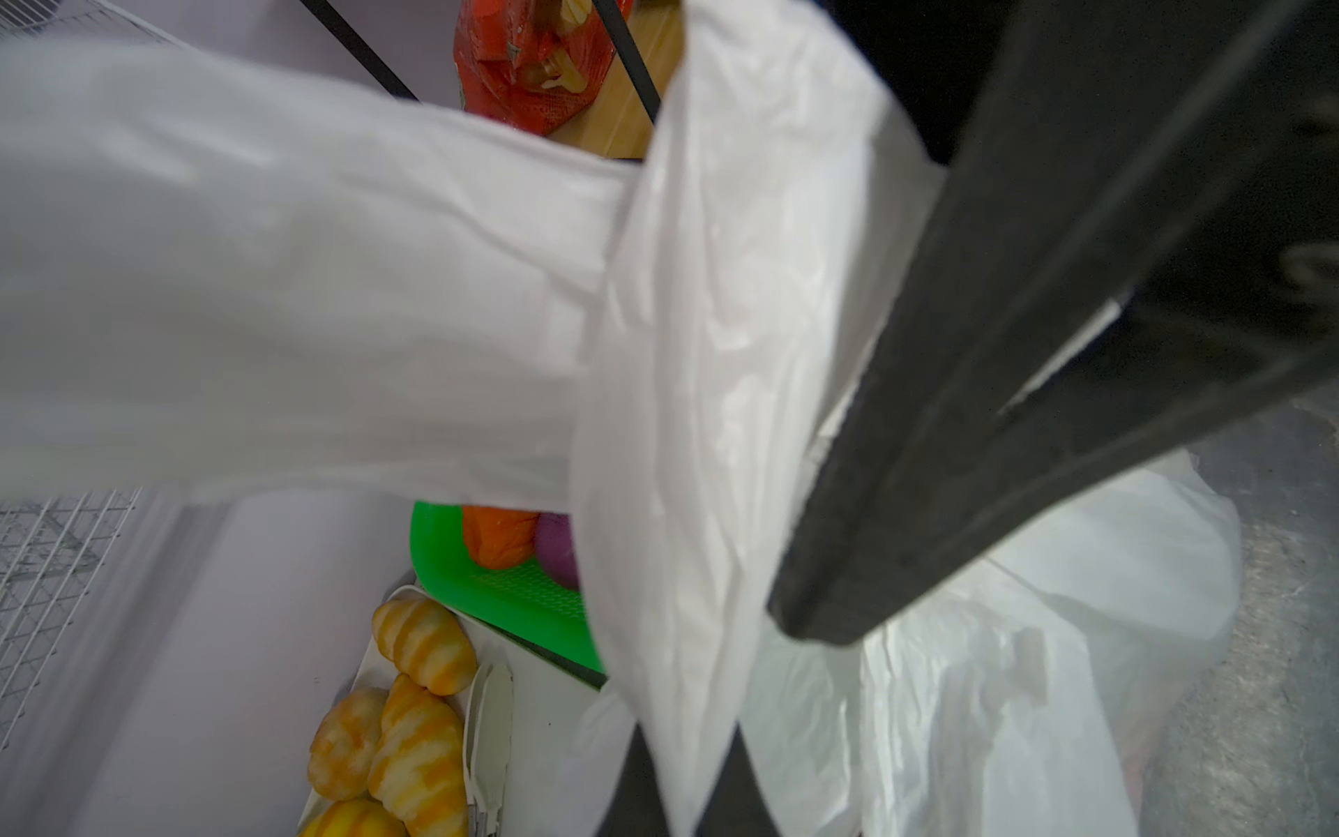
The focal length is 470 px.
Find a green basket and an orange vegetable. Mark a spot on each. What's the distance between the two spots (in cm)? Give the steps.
Green basket: pixel (518, 600), depth ≈ 33.1 cm
Orange vegetable: pixel (499, 530), depth ≈ 35.9 cm
Offset in the image plane ≈ 4.6 cm
Depth offset = 35.9 - 33.1 = 2.8 cm
Straight-line distance = sqrt(offset in the image plane^2 + depth offset^2) = sqrt(4.6^2 + 2.8^2) = 5.4 cm
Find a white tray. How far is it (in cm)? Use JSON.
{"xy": [555, 699], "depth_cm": 38.2}
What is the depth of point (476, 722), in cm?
37.1
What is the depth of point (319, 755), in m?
0.40
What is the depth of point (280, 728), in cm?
42.3
